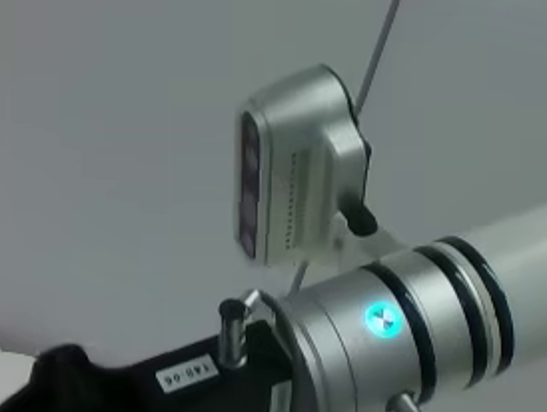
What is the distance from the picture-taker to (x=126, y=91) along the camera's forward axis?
0.891 metres

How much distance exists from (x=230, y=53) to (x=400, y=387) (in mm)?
441

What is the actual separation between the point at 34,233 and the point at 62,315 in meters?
0.066

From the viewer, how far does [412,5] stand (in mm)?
834

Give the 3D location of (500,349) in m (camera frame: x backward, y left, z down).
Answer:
(-0.485, -0.089, 0.056)

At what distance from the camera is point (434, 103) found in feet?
2.728

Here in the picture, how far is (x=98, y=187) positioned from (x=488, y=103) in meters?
0.288

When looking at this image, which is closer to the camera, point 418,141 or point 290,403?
point 290,403

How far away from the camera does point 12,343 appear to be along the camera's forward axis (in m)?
0.915

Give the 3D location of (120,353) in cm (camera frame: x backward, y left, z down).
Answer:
(-89.2, 11.3, 10.9)

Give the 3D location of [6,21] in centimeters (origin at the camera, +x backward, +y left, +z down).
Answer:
(-91.7, 20.2, -14.0)

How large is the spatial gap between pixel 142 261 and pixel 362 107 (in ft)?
0.643

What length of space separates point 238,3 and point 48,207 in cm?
20.9

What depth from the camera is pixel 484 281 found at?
48.5 centimetres

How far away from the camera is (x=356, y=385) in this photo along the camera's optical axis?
46.6 centimetres

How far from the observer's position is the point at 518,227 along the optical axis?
50.7 centimetres

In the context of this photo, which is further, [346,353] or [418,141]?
[418,141]

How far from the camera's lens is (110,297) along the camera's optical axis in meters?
0.895

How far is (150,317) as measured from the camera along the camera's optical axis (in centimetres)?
88.6

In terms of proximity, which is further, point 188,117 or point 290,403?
point 188,117

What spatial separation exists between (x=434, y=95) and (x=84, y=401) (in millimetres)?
446
